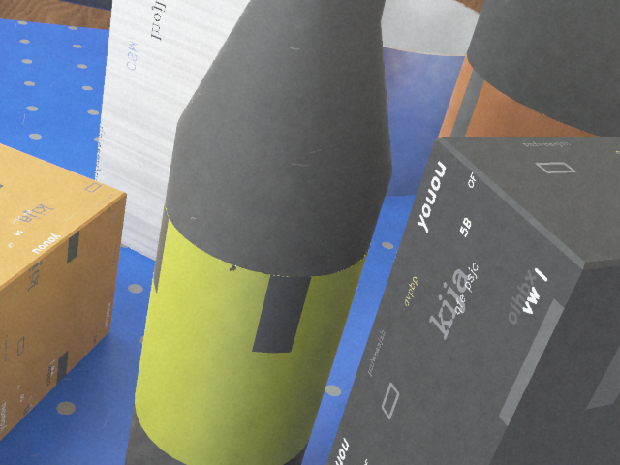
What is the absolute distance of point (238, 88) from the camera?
0.20m

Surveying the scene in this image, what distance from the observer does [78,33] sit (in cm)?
63.1

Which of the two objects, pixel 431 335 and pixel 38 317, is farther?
pixel 38 317

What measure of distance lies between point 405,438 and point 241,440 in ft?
0.28

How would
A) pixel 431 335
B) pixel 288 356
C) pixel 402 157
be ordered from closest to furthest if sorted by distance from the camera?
pixel 431 335, pixel 288 356, pixel 402 157

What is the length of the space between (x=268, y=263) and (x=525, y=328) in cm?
8.8

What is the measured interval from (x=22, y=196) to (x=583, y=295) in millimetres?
226

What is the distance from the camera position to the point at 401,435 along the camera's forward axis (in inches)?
6.68

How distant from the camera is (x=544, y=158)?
0.16 meters

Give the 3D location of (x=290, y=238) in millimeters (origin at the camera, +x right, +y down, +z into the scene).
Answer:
(-5, 2, 207)

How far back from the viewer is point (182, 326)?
0.750ft

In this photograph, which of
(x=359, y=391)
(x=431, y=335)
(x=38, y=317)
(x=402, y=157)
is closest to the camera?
(x=431, y=335)

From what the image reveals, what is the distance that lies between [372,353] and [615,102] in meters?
0.11

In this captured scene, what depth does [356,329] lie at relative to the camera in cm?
39.4

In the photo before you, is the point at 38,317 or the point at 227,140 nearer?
the point at 227,140

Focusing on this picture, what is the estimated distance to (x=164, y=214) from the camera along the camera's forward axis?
0.23 metres

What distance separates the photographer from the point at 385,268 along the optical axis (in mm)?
445

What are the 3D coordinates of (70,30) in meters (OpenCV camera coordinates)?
(-0.184, -0.155, 0.632)

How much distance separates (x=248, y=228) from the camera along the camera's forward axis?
0.21 metres

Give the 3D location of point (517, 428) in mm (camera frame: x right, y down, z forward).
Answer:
(36, 34, 143)

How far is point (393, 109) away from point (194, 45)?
6.61 inches

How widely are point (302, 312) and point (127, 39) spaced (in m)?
0.19

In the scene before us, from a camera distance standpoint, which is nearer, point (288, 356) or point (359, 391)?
point (359, 391)
